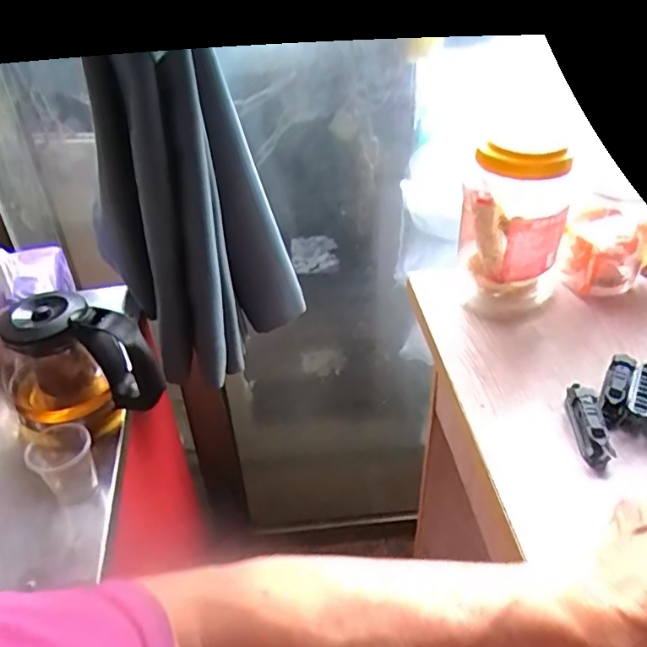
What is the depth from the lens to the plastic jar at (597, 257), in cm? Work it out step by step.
Edges: (602, 206), (601, 297)
Real size across the line of sight ~ 9.2 cm
Apparent size = sqrt((602 - 601)**2 + (297 - 206)**2) = 91 px
Focal length ~ 600 px
Depth = focal length * real size / apparent size = 600 * 9.2 / 91 = 60.7 cm
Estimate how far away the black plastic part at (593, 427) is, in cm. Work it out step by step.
Edges: (575, 382), (602, 471)
Real size across the line of sight ~ 7.2 cm
Apparent size = sqrt((602 - 575)**2 + (471 - 382)**2) = 93 px
Depth = focal length * real size / apparent size = 600 * 7.2 / 93 = 46.5 cm
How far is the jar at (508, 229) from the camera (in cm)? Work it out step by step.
Edges: (519, 149), (505, 316)
Real size across the line of sight ~ 16.0 cm
Apparent size = sqrt((519 - 505)**2 + (316 - 149)**2) = 168 px
Depth = focal length * real size / apparent size = 600 * 16.0 / 168 = 57.1 cm
